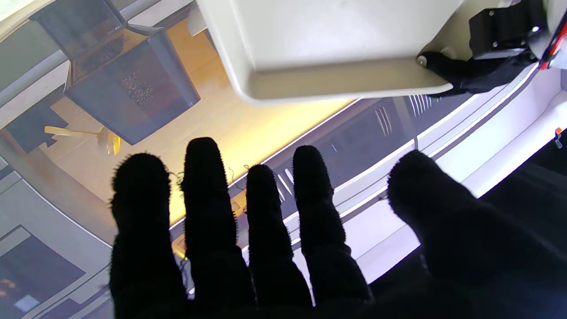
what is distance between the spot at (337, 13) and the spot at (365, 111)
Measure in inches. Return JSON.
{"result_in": 14.5}
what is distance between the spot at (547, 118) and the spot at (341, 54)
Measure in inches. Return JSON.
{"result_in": 42.2}
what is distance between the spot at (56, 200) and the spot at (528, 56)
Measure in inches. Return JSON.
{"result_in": 29.5}
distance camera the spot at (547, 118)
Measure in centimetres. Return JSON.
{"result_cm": 89.7}
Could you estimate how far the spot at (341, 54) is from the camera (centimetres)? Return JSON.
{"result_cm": 35.5}
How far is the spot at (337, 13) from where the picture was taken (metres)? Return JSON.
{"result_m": 0.312}
